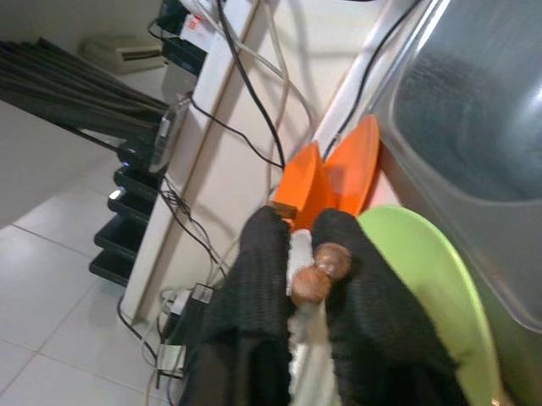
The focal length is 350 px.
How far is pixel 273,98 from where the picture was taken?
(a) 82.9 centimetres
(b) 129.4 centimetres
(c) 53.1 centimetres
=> c
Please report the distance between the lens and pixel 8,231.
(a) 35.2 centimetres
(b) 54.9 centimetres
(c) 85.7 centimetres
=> c
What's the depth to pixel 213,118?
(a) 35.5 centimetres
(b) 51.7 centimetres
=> b
